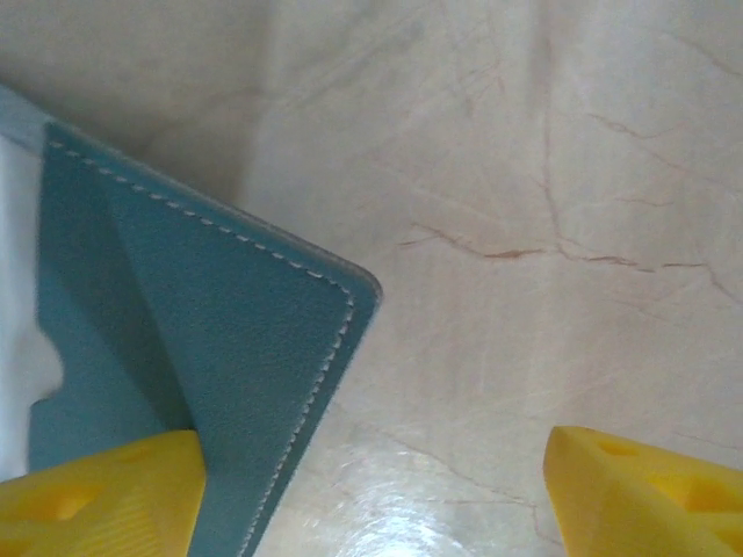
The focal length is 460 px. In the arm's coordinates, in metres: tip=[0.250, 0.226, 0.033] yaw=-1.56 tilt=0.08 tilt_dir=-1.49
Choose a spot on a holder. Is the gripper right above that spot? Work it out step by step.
Holder: at (221, 337)
Going straight down, the gripper lands at: (365, 381)
Gap right in the picture ≈ -0.027 m
Gap up in the picture ≈ 0.029 m
Picture right, in the arm's axes = (cos(yaw), sin(yaw)) = (cos(-1.56), sin(-1.56)) = (0.011, -1.000)
Picture up, in the arm's axes = (-sin(yaw), cos(yaw)) = (1.000, 0.011)
Move = gap right × picture right + gap up × picture up = -0.027 × (0.011, -1.000) + 0.029 × (1.000, 0.011) = (0.029, 0.027) m
Goal = tip + move = (0.250, 0.226) + (0.029, 0.027) = (0.279, 0.253) m
Distance to move = √(0.029² + 0.027²) = 0.040 m
Lined up (within 0.02 m)? 0.040 ≥ 0.02, so no
